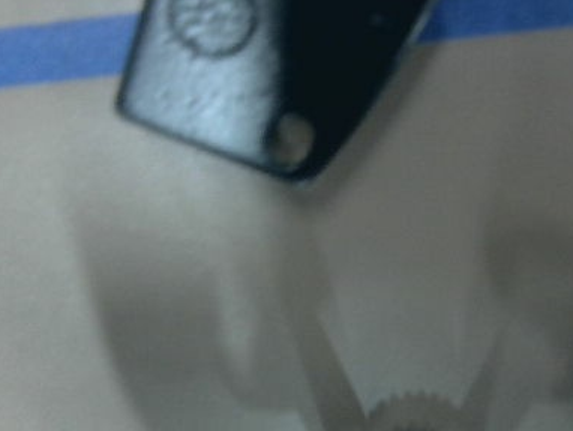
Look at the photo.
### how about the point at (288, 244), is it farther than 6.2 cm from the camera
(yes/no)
Yes

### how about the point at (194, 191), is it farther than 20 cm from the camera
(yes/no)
No

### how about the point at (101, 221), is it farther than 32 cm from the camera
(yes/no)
No

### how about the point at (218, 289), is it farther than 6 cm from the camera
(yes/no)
Yes

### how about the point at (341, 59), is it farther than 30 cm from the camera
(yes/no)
No

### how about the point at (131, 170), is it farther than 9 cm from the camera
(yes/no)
Yes

